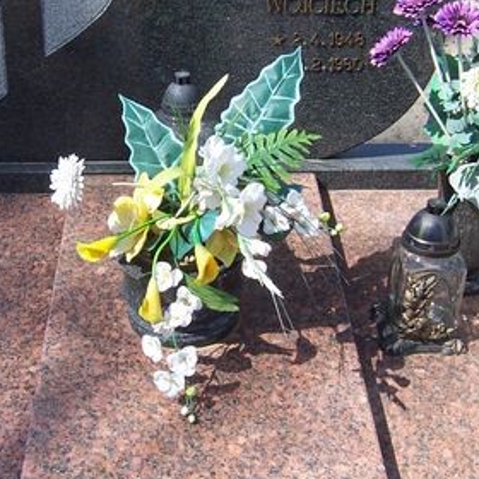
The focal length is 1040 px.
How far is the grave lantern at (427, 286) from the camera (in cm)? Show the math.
Endpoints: (431, 198), (424, 352)
Physical span ≈ 26.4 cm
Span in pixels = √((431 - 424)² + (352 - 198)²) = 154 px
Depth = focal length × physical span / span in pixels = 1040 × 26.4 / 154 = 178.3 cm
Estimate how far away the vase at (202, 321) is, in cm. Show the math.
Endpoints: (122, 289), (241, 289)
Physical span ≈ 21.9 cm
Span in pixels = 241 - 122 = 119 px
Depth = focal length × physical span / span in pixels = 1040 × 21.9 / 119 = 191.4 cm
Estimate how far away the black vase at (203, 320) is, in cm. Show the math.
Endpoints: (122, 289), (241, 289)
Physical span ≈ 21.8 cm
Span in pixels = 241 - 122 = 119 px
Depth = focal length × physical span / span in pixels = 1040 × 21.8 / 119 = 190.5 cm
